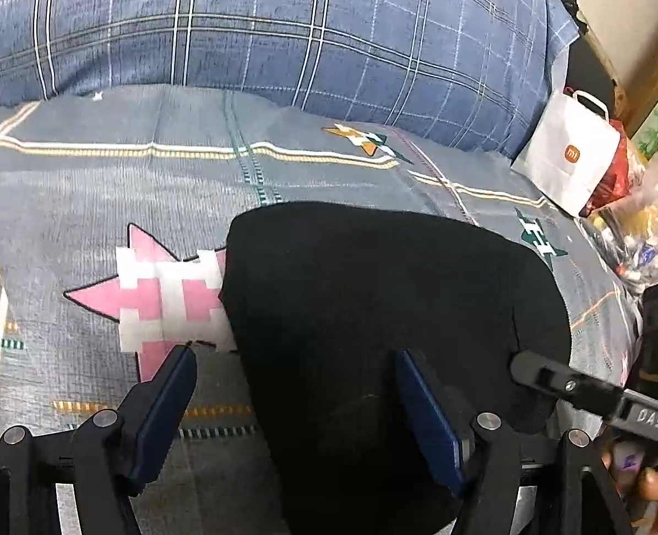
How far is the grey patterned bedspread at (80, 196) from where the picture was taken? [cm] Somewhere near 17.1 centimetres.
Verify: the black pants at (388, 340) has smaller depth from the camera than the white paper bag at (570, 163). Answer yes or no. Yes.
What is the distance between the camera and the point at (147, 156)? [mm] It's about 216 millimetres away.
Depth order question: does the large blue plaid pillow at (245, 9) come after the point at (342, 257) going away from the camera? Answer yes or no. Yes.
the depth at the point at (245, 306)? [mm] Close to 136 millimetres.
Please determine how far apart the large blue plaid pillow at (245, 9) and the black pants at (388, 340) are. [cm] Roughly 36.6 centimetres in a straight line.
